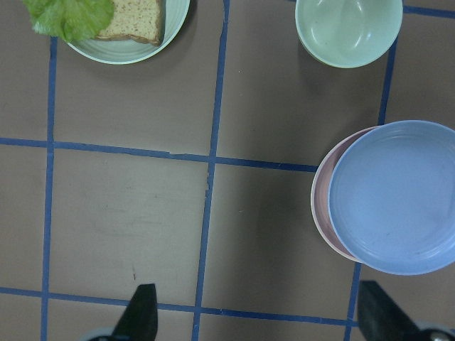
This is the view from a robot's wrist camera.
Are my fingertips within 600 mm of the pink plate at x=320, y=188? Write 1 for yes and 0 for no.
1
distance from fingertips to the blue plate at x=392, y=186?
about 407 mm
